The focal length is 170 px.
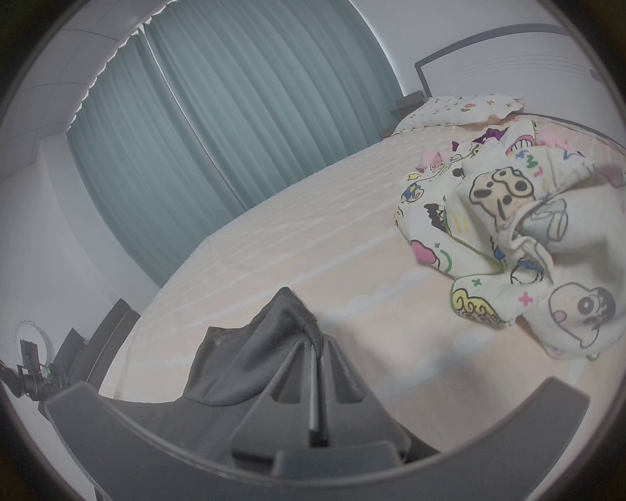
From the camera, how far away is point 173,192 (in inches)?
49.44

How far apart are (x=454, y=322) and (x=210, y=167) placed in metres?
1.649

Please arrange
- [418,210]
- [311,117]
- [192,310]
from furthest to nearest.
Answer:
[311,117] > [192,310] > [418,210]

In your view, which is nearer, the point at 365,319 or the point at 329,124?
the point at 365,319

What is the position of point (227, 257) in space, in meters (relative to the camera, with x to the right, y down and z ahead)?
(-0.251, 0.020, 0.467)

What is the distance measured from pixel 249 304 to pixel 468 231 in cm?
26.8

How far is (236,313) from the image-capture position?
229 millimetres

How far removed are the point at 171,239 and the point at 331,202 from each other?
1.907 metres

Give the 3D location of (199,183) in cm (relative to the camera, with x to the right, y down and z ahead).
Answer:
(-99.2, -58.8, 125.8)

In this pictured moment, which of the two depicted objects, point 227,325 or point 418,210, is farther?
point 227,325

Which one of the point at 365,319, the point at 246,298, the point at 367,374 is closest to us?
the point at 367,374

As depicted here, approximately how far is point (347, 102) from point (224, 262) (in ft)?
4.791

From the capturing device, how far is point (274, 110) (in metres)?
1.043

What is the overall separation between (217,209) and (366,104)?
1579 mm

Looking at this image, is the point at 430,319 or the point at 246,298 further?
the point at 246,298

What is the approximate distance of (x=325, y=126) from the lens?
1149 mm

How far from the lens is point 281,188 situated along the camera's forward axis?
1348 mm

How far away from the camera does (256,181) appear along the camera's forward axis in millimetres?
1296

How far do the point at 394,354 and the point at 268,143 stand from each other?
1456mm

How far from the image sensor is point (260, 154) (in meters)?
1.198

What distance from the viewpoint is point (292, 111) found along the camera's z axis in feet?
3.494

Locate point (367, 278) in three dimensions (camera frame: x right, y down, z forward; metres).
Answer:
(0.057, 0.029, 0.172)

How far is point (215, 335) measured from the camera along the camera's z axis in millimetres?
186
